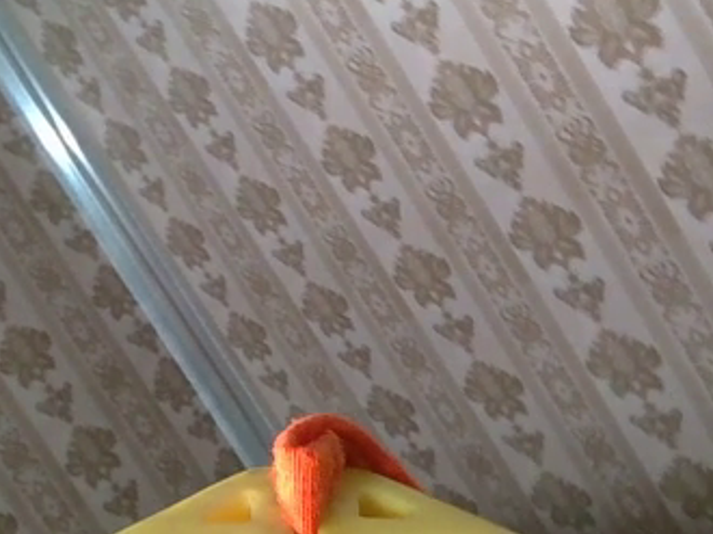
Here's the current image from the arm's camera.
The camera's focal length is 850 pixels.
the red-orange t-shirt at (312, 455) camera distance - 85mm
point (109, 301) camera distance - 1004mm
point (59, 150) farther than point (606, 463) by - 157mm
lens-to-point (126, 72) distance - 898mm
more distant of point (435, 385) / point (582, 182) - Point (435, 385)
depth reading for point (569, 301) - 754mm
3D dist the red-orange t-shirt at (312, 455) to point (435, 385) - 818mm
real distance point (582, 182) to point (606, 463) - 290mm
